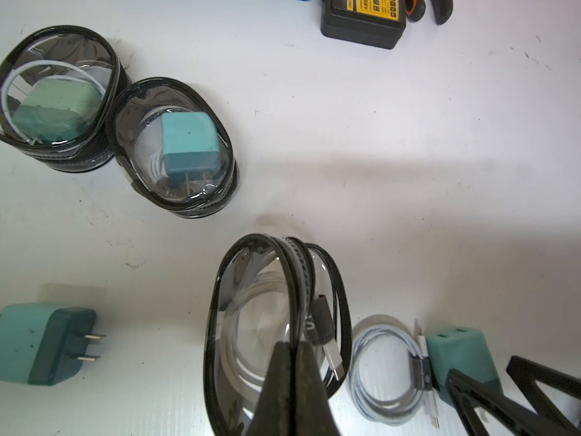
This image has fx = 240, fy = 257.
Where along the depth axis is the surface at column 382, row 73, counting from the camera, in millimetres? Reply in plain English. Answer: In camera coordinates, the surface at column 382, row 73 has a depth of 264 mm.
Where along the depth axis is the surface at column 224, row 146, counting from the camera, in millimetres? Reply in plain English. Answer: In camera coordinates, the surface at column 224, row 146 has a depth of 188 mm.
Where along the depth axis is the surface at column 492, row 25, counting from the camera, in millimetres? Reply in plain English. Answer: In camera coordinates, the surface at column 492, row 25 has a depth of 305 mm.
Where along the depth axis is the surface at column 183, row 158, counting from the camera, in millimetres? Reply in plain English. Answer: In camera coordinates, the surface at column 183, row 158 has a depth of 181 mm.
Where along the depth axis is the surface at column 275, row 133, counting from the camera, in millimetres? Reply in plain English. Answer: In camera coordinates, the surface at column 275, row 133 has a depth of 231 mm.
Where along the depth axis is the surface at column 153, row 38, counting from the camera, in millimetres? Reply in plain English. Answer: In camera coordinates, the surface at column 153, row 38 has a depth of 239 mm.
